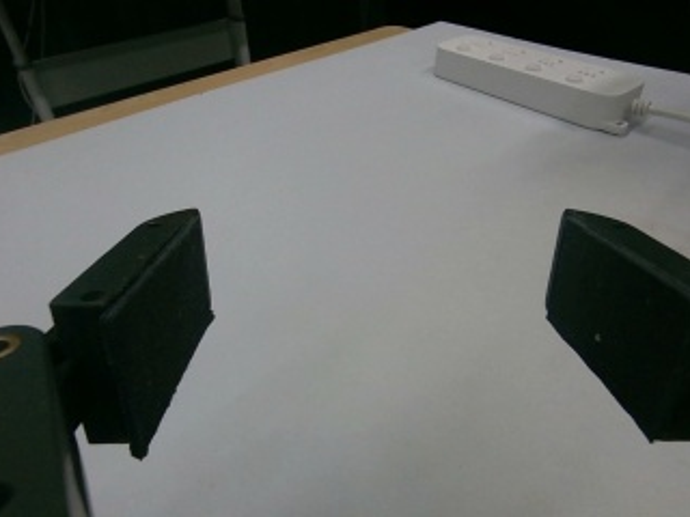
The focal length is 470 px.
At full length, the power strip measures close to 0.20 m.
